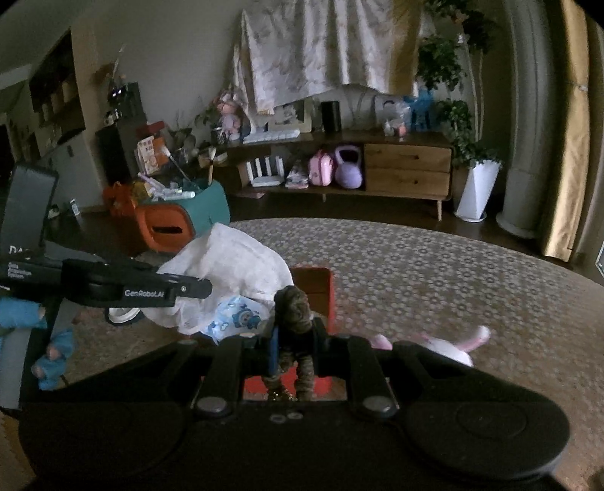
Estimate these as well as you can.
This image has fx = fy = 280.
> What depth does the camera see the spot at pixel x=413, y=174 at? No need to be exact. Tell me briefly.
1.5 m or so.
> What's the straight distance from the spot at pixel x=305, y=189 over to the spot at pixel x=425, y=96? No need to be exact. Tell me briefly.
approx 1.0 m
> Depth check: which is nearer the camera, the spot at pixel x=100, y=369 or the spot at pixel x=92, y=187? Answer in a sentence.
The spot at pixel x=100, y=369 is nearer.
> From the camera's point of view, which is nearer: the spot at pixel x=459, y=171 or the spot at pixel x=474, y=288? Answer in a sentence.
The spot at pixel x=474, y=288 is nearer the lens.
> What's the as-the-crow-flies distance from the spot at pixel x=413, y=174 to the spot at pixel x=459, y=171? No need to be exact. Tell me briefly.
Roughly 0.3 m in a straight line.
